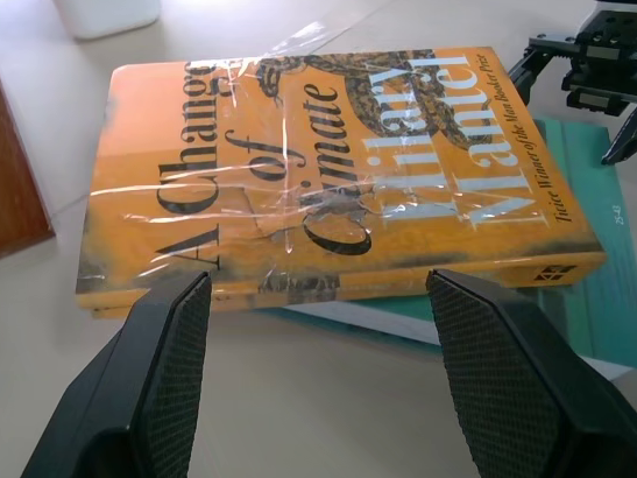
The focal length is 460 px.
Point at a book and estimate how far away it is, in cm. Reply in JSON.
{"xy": [334, 168], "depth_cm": 24.6}
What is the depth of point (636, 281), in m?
0.222
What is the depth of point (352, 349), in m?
0.254
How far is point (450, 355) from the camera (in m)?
0.094
